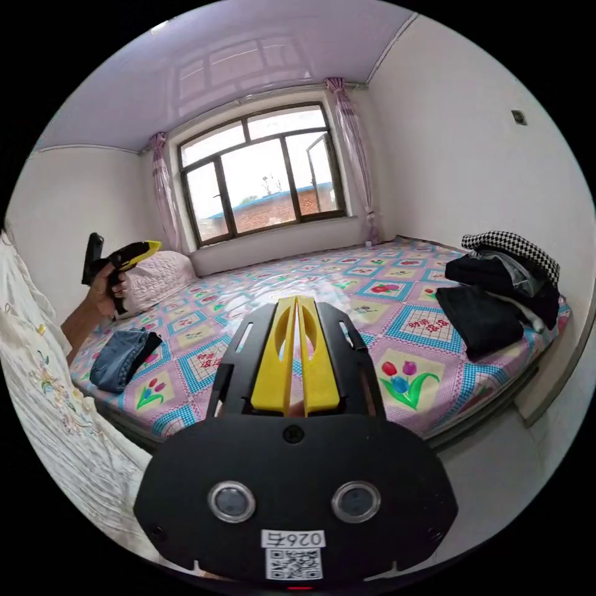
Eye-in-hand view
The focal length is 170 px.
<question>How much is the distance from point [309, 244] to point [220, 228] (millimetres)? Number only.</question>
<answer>1219</answer>
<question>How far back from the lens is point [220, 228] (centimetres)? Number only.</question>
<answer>210.5</answer>
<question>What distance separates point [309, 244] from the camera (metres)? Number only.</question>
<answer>2.021</answer>
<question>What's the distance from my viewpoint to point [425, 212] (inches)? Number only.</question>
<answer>54.8</answer>
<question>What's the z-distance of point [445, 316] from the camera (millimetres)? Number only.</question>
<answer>494</answer>
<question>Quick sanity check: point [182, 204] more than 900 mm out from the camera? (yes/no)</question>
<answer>yes</answer>
